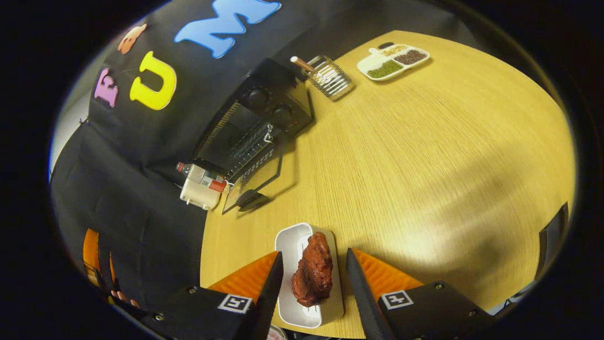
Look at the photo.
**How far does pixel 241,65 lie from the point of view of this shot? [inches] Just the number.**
20.9

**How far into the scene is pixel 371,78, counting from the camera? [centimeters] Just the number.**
29.2

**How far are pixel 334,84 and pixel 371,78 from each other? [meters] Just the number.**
0.086

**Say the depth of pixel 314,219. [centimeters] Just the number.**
24.6

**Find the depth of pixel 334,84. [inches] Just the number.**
13.5

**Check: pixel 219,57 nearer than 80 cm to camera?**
Yep.

